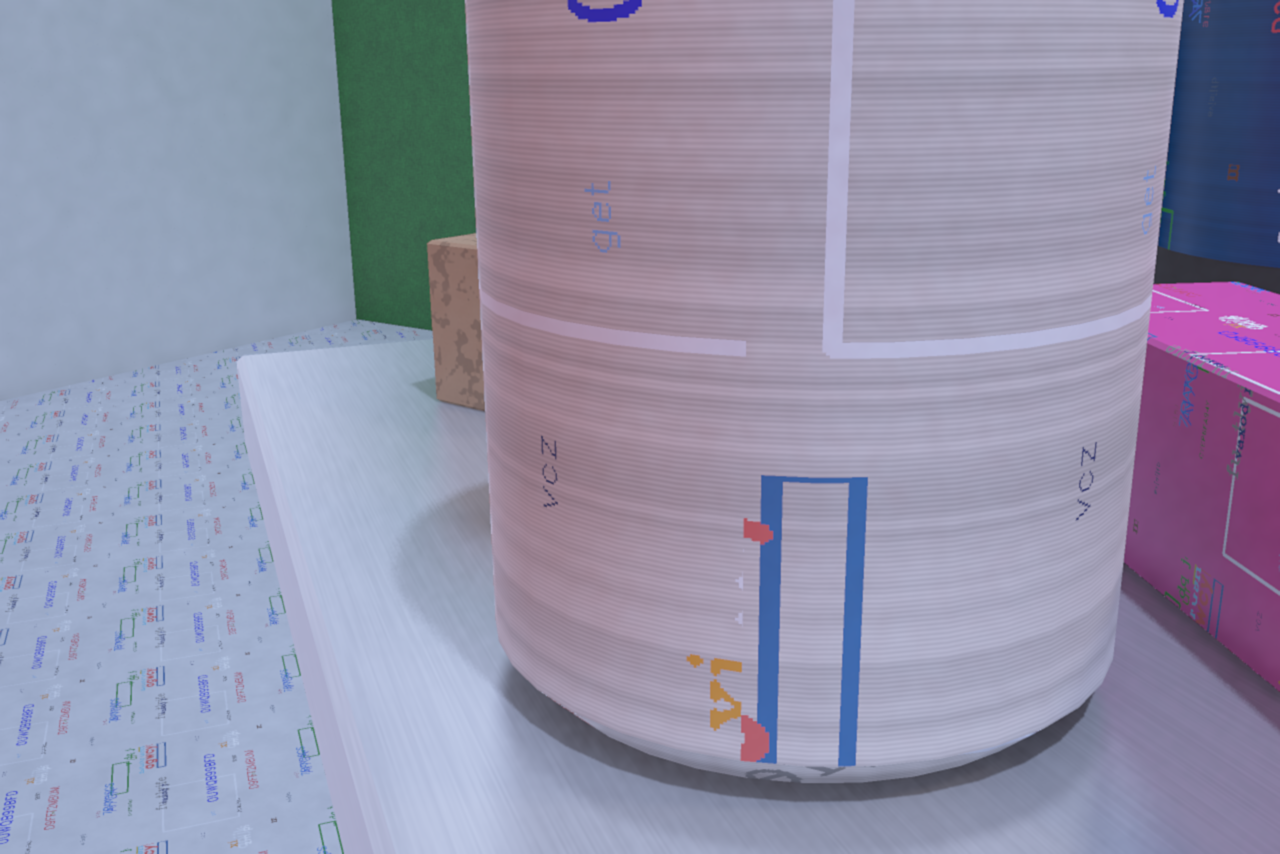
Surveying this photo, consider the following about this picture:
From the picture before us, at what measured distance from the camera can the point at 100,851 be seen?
1460 millimetres

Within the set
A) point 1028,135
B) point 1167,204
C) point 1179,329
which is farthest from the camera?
point 1167,204

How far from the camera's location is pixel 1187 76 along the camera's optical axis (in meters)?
0.280

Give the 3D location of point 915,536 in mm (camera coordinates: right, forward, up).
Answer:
(30, 135, -12)

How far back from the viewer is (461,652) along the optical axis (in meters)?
0.185

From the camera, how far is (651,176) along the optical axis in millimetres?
129

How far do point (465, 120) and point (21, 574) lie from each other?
7.132 feet

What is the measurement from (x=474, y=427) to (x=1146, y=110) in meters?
0.191

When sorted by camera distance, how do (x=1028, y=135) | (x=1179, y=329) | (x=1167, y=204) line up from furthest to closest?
1. (x=1167, y=204)
2. (x=1179, y=329)
3. (x=1028, y=135)

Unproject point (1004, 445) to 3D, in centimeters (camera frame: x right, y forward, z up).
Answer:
(4.0, 13.5, -0.2)

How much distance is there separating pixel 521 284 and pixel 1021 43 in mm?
60

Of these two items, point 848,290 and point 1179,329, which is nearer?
point 848,290

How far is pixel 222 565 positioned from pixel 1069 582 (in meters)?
2.306

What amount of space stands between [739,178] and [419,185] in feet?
13.601

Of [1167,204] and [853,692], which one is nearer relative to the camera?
[853,692]

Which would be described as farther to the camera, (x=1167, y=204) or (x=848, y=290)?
(x=1167, y=204)

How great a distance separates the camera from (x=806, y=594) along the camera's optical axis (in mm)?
137

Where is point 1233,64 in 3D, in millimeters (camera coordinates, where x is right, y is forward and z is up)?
(127, 266, 78)

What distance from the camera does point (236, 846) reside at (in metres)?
1.466

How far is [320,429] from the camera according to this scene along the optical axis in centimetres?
29.8

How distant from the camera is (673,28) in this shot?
0.124 m

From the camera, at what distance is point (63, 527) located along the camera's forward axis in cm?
248.6
